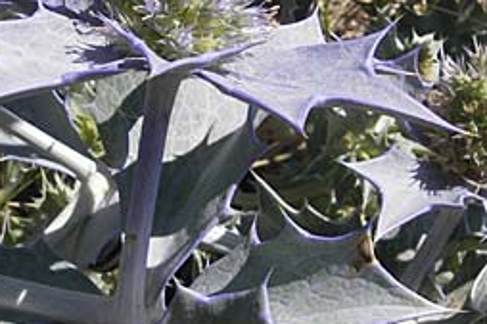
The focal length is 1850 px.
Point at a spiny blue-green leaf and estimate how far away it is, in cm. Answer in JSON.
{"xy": [296, 313], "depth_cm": 25.5}
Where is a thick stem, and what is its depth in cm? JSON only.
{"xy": [144, 202], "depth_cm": 25.5}
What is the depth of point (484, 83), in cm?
30.7
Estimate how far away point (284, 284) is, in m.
0.26
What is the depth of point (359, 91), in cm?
23.0
